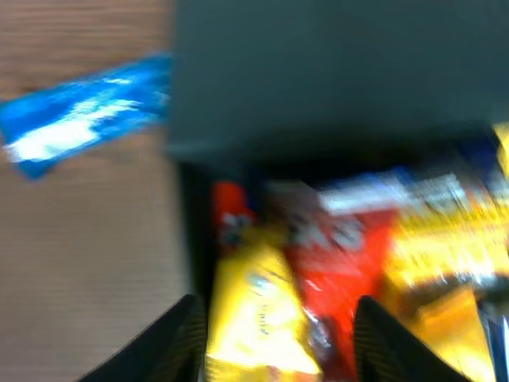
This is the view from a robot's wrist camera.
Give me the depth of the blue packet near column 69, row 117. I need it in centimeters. 19.5 cm
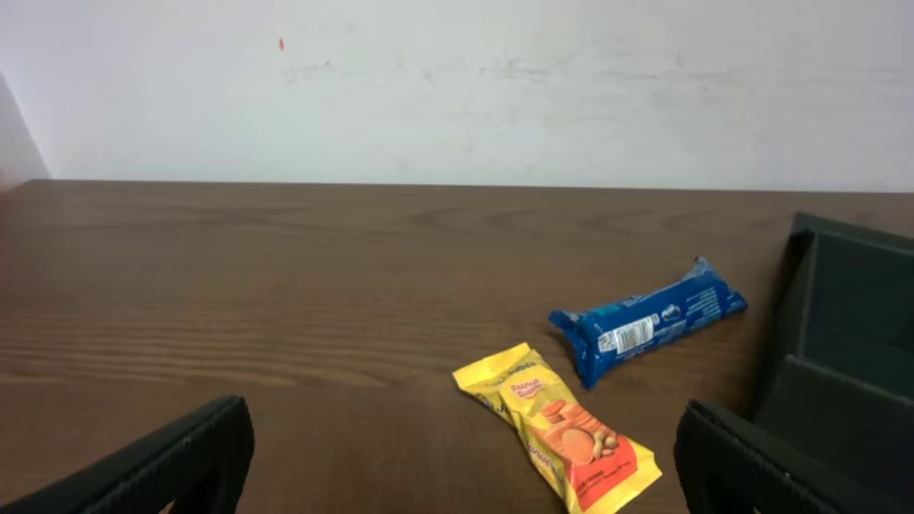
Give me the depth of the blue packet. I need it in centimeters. 32.0 cm
